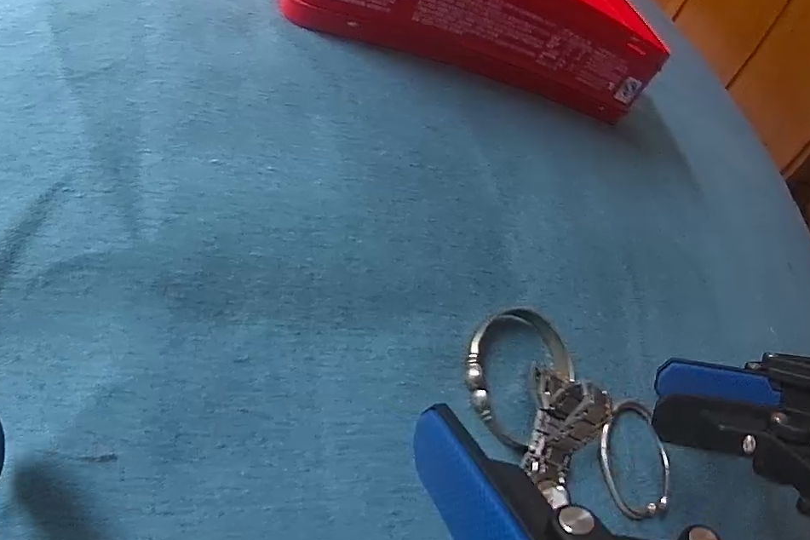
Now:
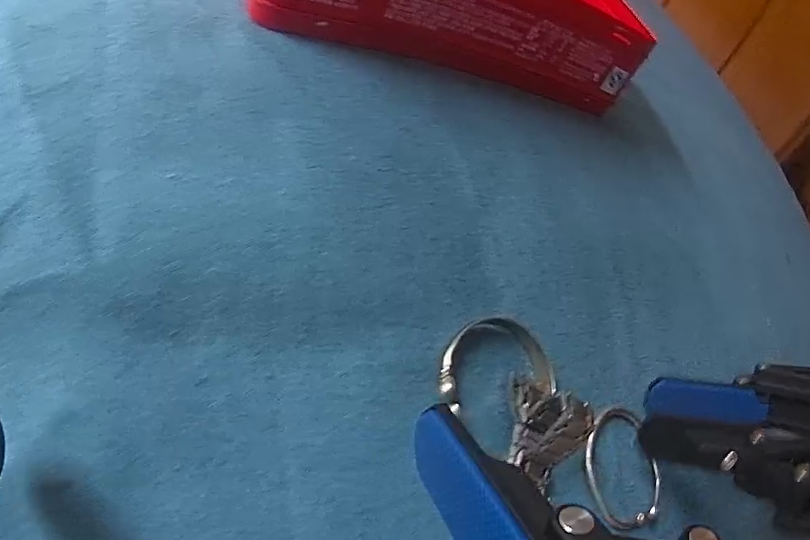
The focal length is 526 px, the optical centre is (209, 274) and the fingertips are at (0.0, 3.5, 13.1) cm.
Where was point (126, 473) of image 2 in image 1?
[170, 449]
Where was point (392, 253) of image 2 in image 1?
[422, 244]
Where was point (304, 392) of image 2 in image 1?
[341, 374]
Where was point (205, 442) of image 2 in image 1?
[246, 420]
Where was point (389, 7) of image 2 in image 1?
[417, 10]
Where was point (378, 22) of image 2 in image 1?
[407, 25]
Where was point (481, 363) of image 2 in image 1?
[505, 352]
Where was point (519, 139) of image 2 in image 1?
[538, 142]
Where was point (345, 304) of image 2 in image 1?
[380, 290]
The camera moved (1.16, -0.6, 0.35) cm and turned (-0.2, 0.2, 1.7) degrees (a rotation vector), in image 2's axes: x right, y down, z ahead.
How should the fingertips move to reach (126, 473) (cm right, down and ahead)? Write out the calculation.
Match in image 1: (170, 449)
Lens distortion: small
Without the rotation = (170, 449) rotated by (0.2, -0.2, -1.7) degrees = (173, 448)
Disparity in x = 173 - 126 = 47 px
Pixels from centre = 173 - 209 = -36 px
Depth = (focal length * move right - pixels from centre * move ahead) / disparity = (526 * 1.16 - (-36) * 0.35) / 47 = (610.16 - (-12.6)) / 47 = 622.76 / 47 = 13.3 cm
Right of the camera ≈ -2.2 cm
Down from the camera ≈ 5.4 cm
Offset = (right, down, depth) - fingertips = (-2.2, 5.4, 13.3) - (0.0, 3.5, 13.1) = (-2.2, 1.9, 0.2) cm
If I closed now, would that point be between the fingertips? no
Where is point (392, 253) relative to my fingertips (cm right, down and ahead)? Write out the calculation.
Match in image 1: (422, 244)
Lens distortion: too large to triangulate
Estimated depth ≈ 17.0 cm
Right of the camera ≈ 6.2 cm
Down from the camera ≈ -0.7 cm
Offset = (right, down, depth) - fingertips = (6.2, -0.7, 17.0) - (0.0, 3.5, 13.1) = (6.2, -4.2, 3.9) cm
If I closed now, would that point be between the fingertips? no
